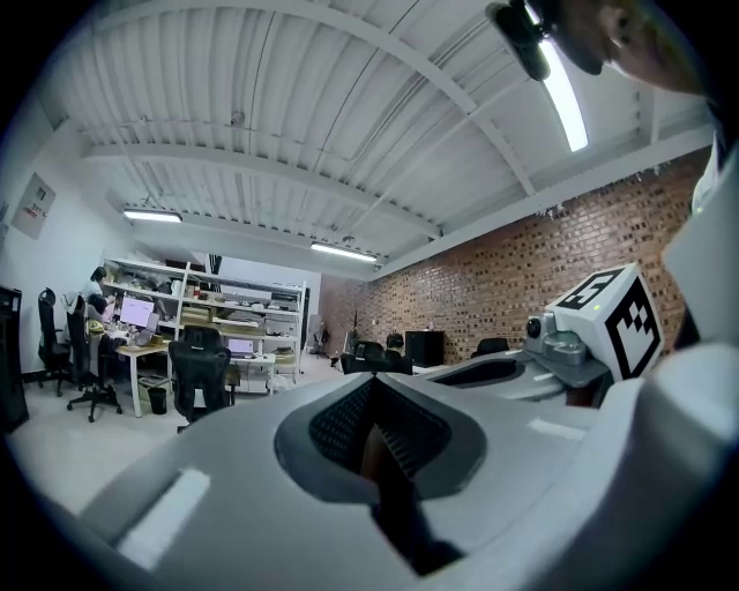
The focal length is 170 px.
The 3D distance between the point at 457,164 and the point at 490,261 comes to 1.42m.
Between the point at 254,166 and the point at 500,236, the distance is 3.45m.
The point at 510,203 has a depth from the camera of 2.08m.
